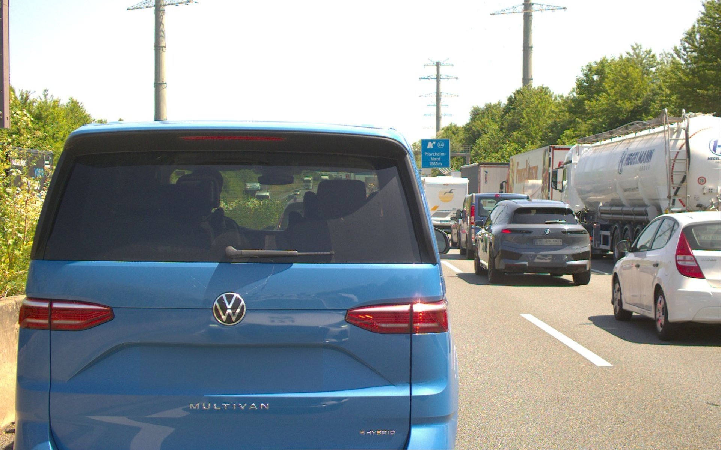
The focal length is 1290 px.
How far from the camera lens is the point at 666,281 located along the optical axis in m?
14.6

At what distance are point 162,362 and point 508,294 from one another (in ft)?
57.7

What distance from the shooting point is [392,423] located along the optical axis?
5022 millimetres

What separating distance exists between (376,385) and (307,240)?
63 cm

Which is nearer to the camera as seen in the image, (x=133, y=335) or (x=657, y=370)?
(x=133, y=335)

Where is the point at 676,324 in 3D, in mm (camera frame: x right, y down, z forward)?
(3554, 1157, 14359)

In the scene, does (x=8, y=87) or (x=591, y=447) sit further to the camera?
(x=8, y=87)

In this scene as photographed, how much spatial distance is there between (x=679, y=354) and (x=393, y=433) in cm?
907

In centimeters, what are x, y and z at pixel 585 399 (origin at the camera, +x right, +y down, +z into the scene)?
(180, 140, 1016)

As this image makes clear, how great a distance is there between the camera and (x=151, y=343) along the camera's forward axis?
4.98 meters

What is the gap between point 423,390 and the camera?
5.06 m

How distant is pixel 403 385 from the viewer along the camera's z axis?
199 inches

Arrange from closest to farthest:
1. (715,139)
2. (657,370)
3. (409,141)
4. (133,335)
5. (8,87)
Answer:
(133,335) → (409,141) → (8,87) → (657,370) → (715,139)

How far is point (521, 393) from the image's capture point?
414 inches

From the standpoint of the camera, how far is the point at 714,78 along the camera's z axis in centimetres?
7170

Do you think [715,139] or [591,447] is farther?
[715,139]

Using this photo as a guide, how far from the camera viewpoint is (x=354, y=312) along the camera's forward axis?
4976 millimetres

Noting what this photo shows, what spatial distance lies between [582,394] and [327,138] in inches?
240

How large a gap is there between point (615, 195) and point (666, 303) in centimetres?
2272

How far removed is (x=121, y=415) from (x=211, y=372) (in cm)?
38

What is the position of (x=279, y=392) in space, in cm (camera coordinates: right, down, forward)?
(-31, 67, 503)

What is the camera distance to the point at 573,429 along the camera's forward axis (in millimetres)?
8928

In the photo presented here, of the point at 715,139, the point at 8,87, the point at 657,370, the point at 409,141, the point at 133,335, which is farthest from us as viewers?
the point at 715,139
